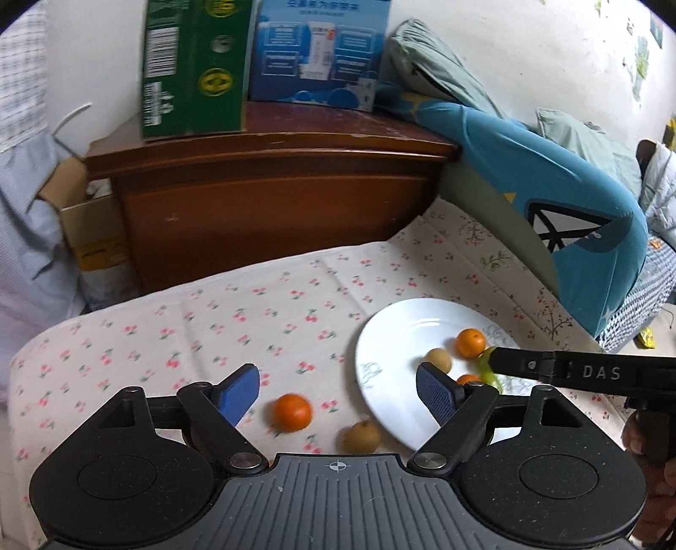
Q1. What's the z-distance of the spot at (x=381, y=34) from the camera?
(A) 41.9 cm (B) 69.2 cm
A1. A

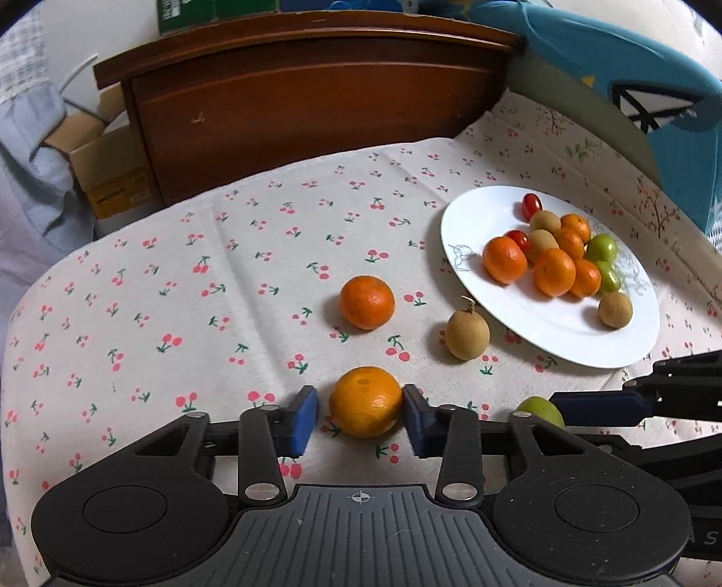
Q2. What's the z-distance of the spot at (x=403, y=449) from the camera?
(A) 10.2 cm (B) 15.6 cm
A2. B

